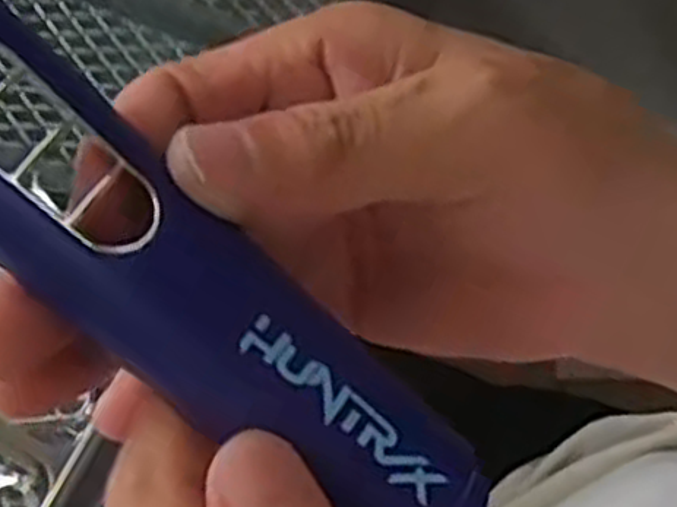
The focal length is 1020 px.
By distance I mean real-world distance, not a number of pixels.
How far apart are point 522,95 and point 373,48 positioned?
0.04m

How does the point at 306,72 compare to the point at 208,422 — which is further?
the point at 306,72

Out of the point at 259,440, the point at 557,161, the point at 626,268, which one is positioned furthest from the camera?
the point at 626,268

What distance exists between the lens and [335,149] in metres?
0.20

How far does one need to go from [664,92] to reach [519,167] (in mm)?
753

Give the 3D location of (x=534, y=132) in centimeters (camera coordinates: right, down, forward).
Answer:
(3.8, -2.4, 20.5)

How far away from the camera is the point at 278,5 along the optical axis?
0.49m

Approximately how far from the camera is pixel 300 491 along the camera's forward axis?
18.2cm

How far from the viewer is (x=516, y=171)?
0.21 m

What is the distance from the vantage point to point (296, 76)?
22.1 cm

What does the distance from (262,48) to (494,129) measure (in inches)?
2.14

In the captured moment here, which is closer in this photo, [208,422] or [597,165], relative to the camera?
[208,422]

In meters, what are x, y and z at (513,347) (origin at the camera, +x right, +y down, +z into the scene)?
(0.042, 0.023, 0.257)

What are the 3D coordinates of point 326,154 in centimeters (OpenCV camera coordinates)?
(-0.2, -1.9, 19.4)

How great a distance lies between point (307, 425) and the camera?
18.9 centimetres

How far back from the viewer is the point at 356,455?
190 mm

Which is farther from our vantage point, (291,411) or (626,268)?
(626,268)

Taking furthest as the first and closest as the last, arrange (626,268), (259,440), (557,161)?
(626,268) > (557,161) > (259,440)

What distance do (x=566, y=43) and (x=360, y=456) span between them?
2.594 ft

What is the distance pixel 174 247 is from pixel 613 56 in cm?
78.9

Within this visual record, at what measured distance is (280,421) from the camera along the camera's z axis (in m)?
0.19

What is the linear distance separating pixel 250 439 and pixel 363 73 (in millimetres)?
85

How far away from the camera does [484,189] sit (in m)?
0.21
